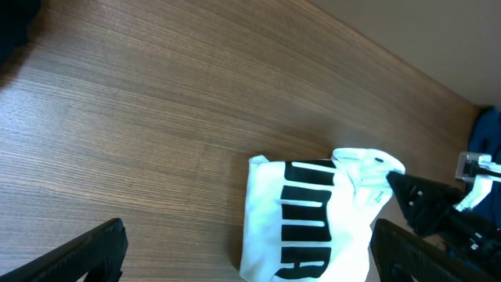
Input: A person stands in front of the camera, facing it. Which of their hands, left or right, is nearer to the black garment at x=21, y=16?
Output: Right.
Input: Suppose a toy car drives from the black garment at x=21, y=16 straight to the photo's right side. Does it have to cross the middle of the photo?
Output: Yes.
